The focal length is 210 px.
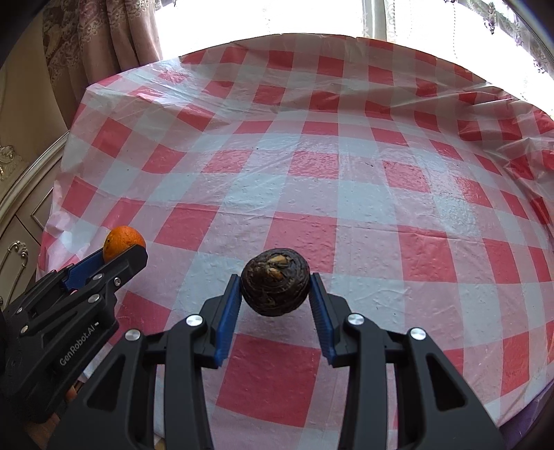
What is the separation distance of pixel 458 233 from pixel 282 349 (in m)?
0.196

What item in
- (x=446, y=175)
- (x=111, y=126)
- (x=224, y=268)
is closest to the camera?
(x=224, y=268)

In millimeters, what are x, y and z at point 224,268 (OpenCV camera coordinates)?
(-41, 32, 163)

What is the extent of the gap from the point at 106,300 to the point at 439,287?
219 mm

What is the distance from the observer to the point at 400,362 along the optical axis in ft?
0.203

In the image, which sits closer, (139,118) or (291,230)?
(291,230)

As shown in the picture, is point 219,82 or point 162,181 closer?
point 162,181

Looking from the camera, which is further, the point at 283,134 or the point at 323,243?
the point at 283,134

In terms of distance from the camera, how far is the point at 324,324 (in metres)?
0.079

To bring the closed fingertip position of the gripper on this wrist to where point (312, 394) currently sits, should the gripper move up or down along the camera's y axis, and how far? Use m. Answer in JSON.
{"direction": "down", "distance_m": 0.063}

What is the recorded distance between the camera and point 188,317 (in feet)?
0.253

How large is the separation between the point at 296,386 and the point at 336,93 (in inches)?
17.92

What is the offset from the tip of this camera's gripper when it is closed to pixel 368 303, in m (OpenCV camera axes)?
(0.063, 0.016, 0.003)

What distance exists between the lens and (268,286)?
10.7cm

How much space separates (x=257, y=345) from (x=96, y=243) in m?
0.226

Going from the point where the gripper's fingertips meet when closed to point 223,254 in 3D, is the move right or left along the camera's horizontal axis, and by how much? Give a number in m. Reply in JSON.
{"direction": "left", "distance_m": 0.045}

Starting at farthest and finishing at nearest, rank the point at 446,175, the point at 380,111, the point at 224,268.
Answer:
the point at 380,111 → the point at 446,175 → the point at 224,268

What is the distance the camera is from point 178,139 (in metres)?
0.307

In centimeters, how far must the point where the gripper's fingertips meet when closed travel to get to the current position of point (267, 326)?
3.0

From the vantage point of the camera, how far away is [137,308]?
143 mm

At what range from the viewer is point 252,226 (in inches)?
7.38

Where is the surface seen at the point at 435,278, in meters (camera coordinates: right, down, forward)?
(0.128, 0.040, 0.133)

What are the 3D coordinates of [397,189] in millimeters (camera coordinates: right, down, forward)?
(131, -42, 201)

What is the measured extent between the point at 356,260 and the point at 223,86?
43.2cm

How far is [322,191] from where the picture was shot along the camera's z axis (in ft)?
0.684

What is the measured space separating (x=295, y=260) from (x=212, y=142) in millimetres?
276

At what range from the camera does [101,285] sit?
82mm
